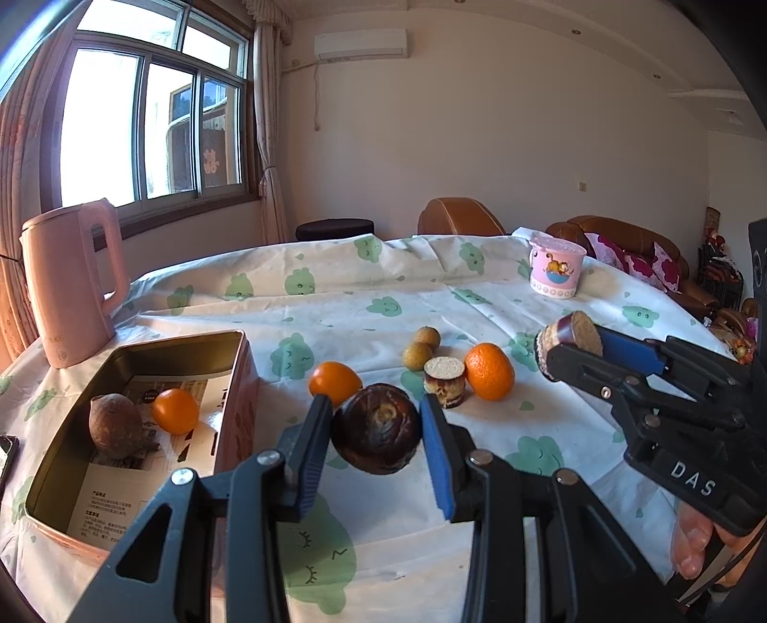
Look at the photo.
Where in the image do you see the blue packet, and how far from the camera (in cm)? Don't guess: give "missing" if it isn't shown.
missing
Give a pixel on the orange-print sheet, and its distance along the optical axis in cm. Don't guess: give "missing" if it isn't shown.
missing
